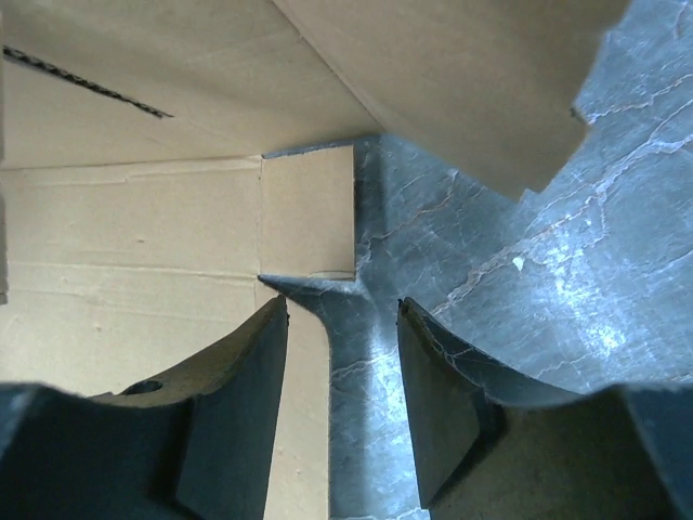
Question: Please estimate how far the cardboard at x=135, y=259 lies ahead of the gripper tips along its pointing axis. A rough figure will do.
Answer: Roughly 0.07 m.

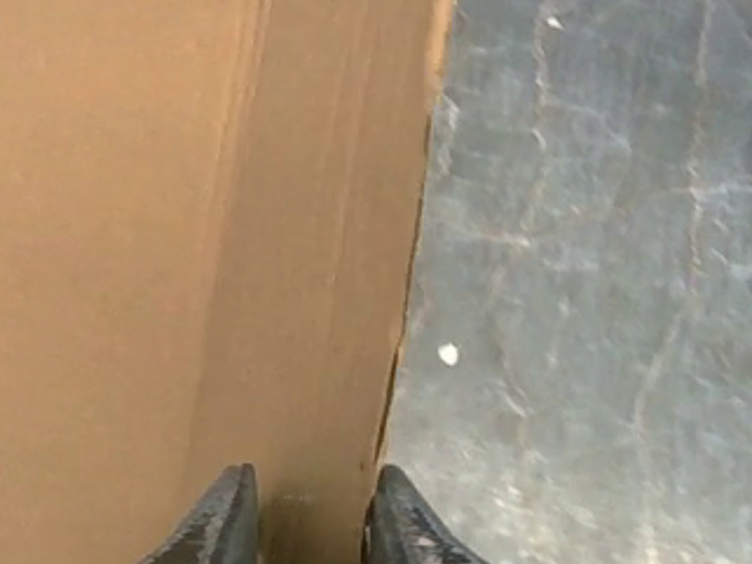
Question: Please estimate how far the cardboard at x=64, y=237 lies ahead of the gripper tips along its pointing axis. A rough figure will do.
Answer: Roughly 0.07 m.

